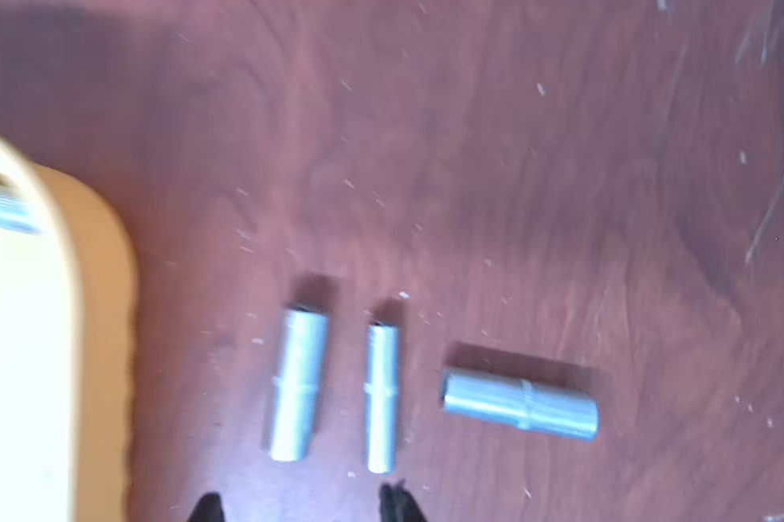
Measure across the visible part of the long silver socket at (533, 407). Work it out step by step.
Physical size: about 4.9 cm
Edges: (443, 386), (597, 422)
Apparent size = sqrt((597 - 443)^2 + (422 - 386)^2) = 158 px
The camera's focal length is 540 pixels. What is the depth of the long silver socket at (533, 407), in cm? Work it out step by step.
Distance from the camera = focal length * physical size / apparent size = 540 * 4.9 / 158 = 16.7 cm
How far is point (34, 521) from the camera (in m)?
0.202
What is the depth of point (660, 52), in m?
0.180
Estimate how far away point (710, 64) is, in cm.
17.8
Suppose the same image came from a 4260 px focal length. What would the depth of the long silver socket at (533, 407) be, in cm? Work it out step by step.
Distance from the camera = focal length * physical size / apparent size = 4260 * 4.9 / 158 = 132.1 cm
